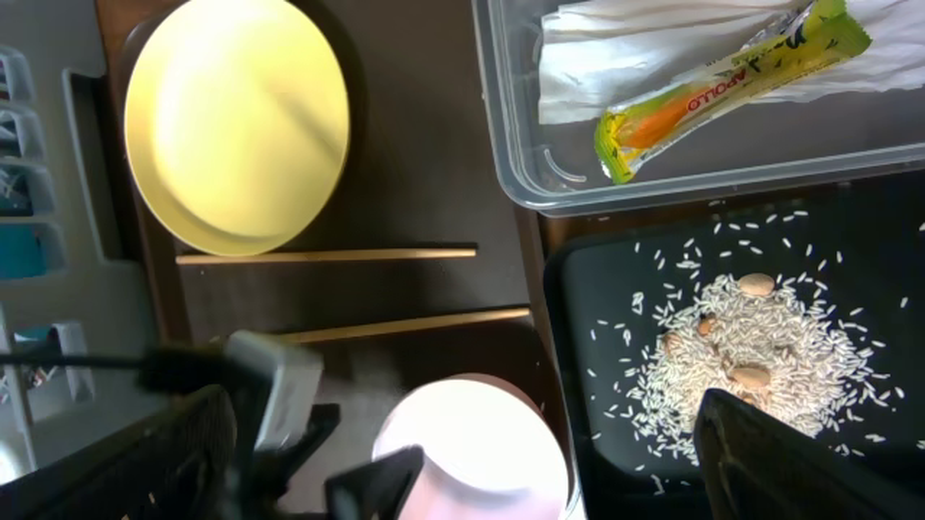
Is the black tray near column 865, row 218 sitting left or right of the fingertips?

right

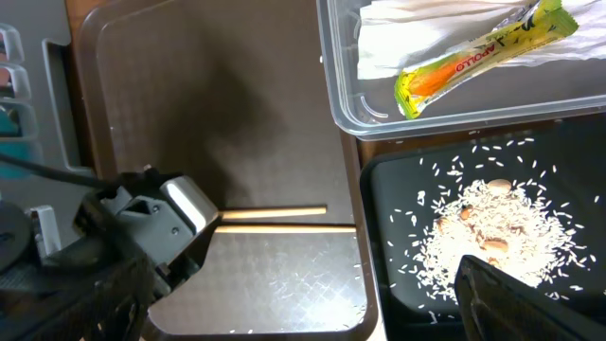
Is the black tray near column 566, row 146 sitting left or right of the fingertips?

right

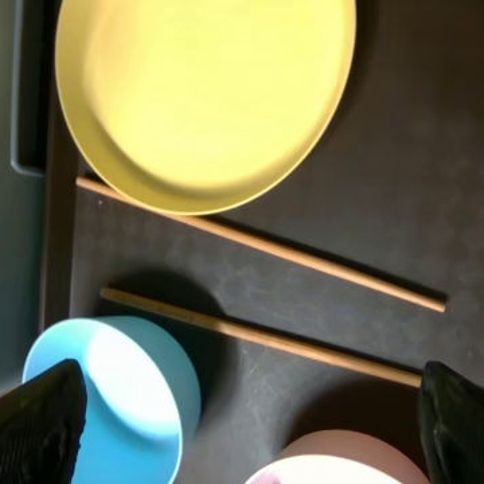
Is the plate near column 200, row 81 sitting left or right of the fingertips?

left

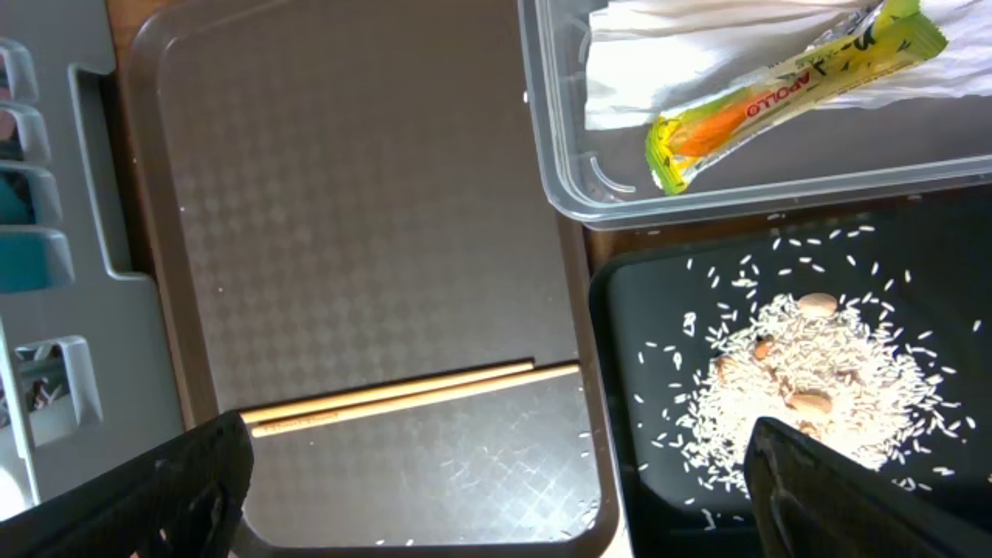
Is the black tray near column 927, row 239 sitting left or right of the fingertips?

right

